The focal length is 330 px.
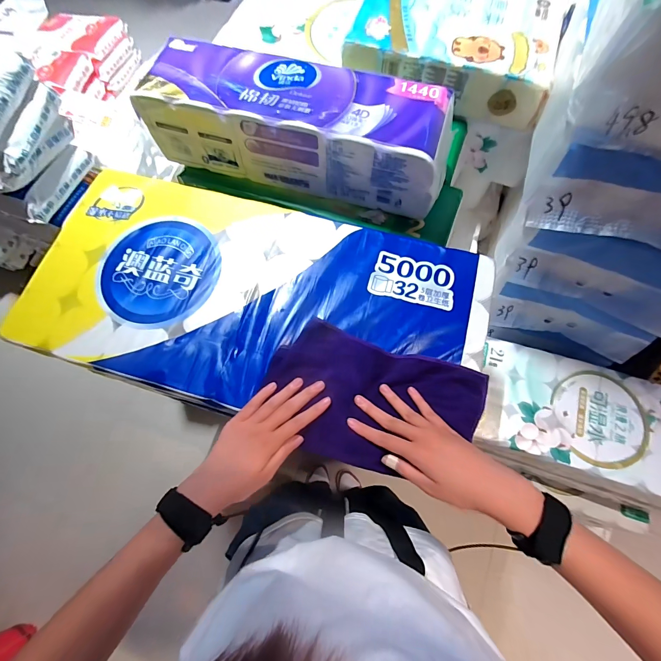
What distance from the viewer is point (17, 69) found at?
94.8 centimetres

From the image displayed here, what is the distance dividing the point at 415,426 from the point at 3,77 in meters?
1.41

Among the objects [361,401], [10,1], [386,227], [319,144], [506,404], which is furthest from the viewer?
[10,1]

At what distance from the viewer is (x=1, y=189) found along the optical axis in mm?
1021

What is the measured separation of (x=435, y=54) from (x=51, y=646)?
0.88m

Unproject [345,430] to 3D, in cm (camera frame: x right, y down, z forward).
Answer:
(1.8, 12.7, 41.6)

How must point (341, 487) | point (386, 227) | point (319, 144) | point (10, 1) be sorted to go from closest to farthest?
point (319, 144), point (386, 227), point (341, 487), point (10, 1)

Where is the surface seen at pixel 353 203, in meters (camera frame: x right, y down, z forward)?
(0.040, -0.220, 0.570)

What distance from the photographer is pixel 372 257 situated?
1.662ft

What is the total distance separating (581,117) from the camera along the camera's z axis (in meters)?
0.41

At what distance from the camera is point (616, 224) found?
1.532ft

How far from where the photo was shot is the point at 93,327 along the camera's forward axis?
0.48 m

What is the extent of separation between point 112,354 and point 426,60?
69.5 centimetres

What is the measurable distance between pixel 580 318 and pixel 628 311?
0.09 metres

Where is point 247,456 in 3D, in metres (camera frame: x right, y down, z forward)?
(-0.096, 0.146, 0.381)

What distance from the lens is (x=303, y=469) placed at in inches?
51.66

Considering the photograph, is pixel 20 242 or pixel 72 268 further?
pixel 20 242

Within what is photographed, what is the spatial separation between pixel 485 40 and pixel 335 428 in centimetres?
69.2

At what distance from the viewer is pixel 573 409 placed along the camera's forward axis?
0.70 m

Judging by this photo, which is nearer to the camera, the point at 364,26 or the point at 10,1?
the point at 364,26

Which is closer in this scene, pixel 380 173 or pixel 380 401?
pixel 380 401

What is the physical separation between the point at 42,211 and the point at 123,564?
127.9cm

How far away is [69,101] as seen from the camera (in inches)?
52.31
